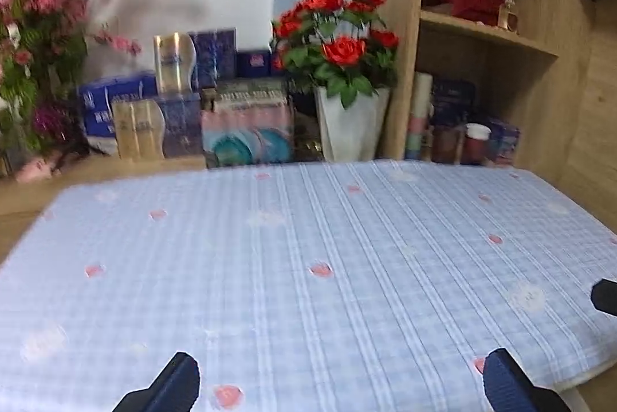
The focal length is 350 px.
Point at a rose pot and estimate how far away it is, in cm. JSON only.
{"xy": [352, 130], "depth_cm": 75.6}
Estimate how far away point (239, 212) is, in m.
0.561
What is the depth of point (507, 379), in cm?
9.4
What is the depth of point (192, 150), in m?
0.843
